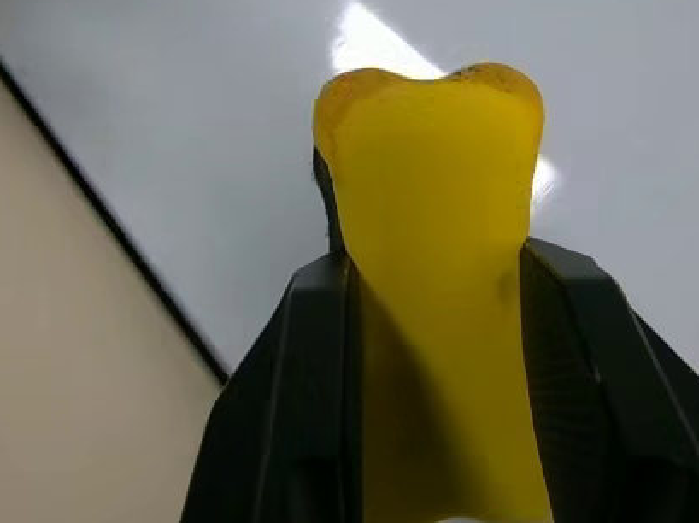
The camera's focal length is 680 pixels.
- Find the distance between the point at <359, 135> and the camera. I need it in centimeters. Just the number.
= 9.3
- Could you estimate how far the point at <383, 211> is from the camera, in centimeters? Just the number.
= 9.5
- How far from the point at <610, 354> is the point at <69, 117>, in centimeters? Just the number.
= 18.9
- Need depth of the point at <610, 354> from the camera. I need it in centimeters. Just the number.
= 7.0
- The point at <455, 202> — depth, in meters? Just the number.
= 0.095
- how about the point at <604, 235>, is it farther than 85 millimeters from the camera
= Yes.
